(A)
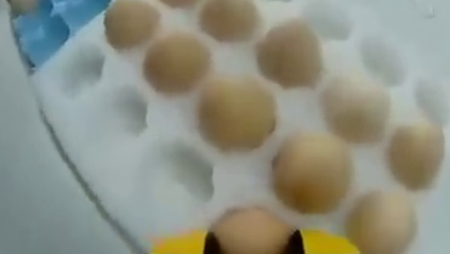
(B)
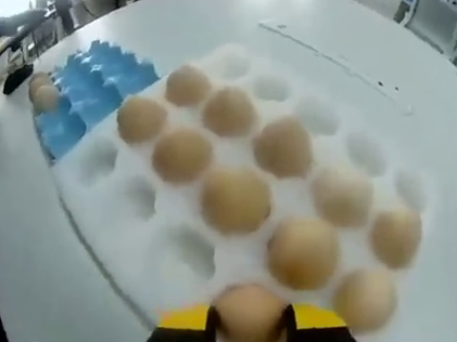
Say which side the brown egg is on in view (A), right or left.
Right
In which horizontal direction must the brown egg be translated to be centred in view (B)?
Left
